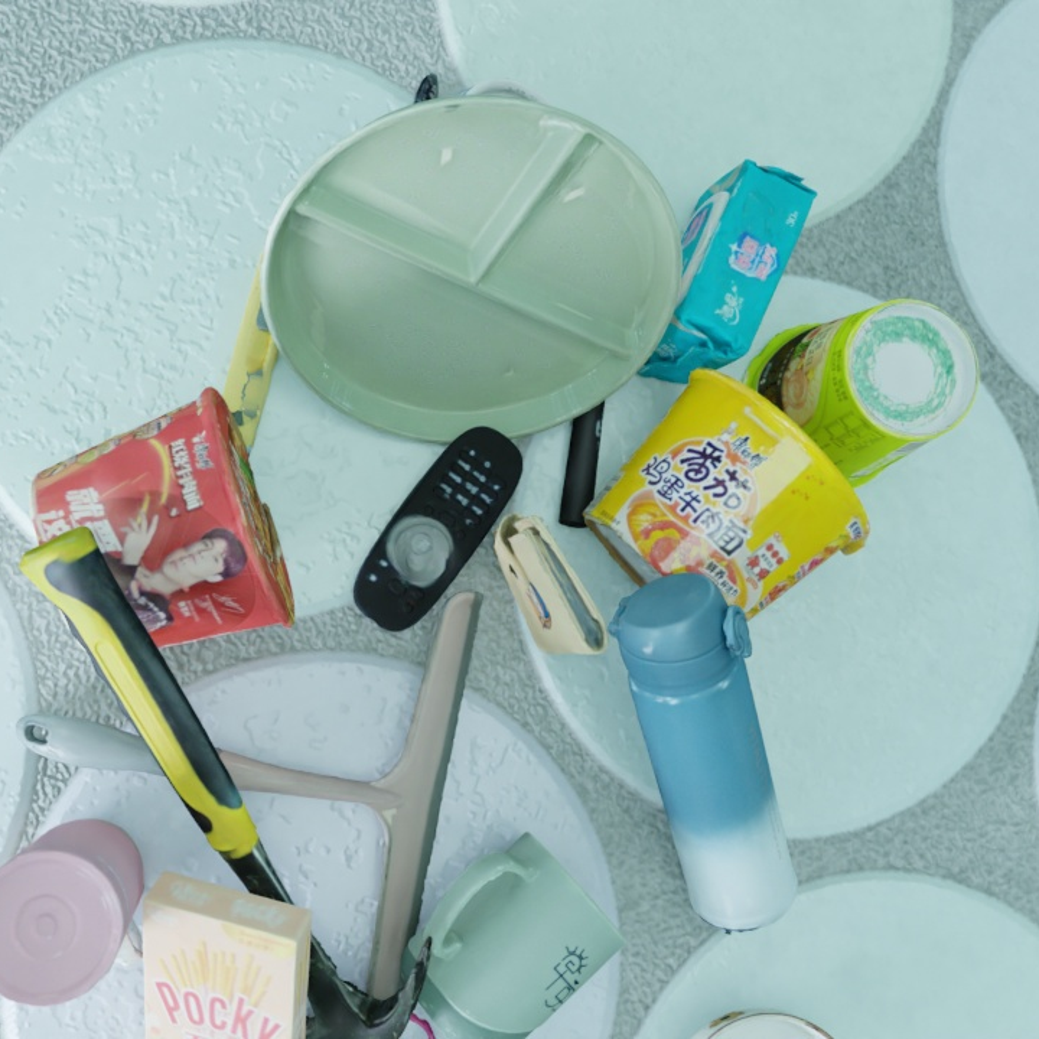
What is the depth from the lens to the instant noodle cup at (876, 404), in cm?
78.8
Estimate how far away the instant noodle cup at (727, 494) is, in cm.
76.5
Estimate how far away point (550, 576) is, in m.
0.74
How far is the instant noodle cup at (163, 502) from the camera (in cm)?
71.6
